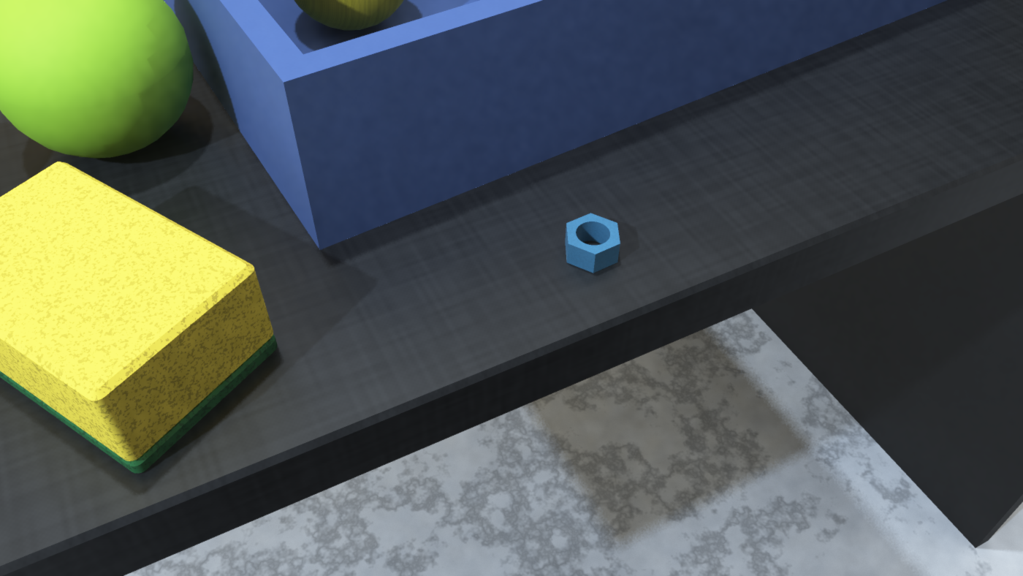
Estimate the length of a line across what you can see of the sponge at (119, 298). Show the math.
Actual span ~ 7.0 cm
Edge pixels: (42, 406), (174, 222)
Span in the image = sqrt((174 - 42)**2 + (406 - 222)**2) = 226 px
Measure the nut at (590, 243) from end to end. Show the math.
Actual span ~ 2.0 cm
Edge pixels: (565, 243), (620, 243)
Span in the image = 620 - 565 = 55 px
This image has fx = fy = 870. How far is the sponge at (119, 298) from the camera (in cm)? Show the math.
Depth = focal length * actual span / span in the image = 870 * 7.0 / 226 = 26.9 cm
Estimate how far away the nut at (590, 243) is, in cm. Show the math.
Depth = focal length * actual span / span in the image = 870 * 2.0 / 55 = 31.6 cm
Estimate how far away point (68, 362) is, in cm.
24.2
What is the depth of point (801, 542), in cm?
95.4
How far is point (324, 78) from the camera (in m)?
0.283
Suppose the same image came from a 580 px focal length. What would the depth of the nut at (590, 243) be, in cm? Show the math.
Depth = focal length * actual span / span in the image = 580 * 2.0 / 55 = 21.1 cm
